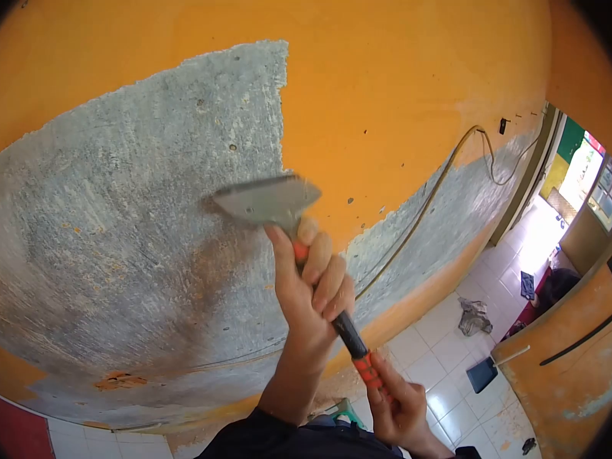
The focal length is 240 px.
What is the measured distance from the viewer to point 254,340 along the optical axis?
481mm

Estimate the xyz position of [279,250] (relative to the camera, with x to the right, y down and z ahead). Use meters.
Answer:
(-0.024, 0.019, 0.209)

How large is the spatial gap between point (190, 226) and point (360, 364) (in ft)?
0.74

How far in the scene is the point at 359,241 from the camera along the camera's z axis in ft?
1.34

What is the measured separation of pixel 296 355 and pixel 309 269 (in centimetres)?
10.9

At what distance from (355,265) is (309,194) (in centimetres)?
26.4

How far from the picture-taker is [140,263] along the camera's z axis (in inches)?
8.27

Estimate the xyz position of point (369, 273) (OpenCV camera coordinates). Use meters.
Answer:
(0.147, 0.101, 0.526)

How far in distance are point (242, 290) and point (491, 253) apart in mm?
3046

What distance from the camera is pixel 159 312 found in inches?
10.70

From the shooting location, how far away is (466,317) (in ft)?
5.74

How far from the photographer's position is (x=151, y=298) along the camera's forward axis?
249 millimetres

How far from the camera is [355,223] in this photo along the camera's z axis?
1.185 feet

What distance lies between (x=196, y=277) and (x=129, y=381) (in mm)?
389

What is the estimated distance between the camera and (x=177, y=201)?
0.20 m

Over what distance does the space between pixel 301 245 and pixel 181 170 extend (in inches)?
5.04

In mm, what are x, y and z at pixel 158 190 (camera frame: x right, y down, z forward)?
(-130, -35, 177)

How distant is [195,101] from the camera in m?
0.15
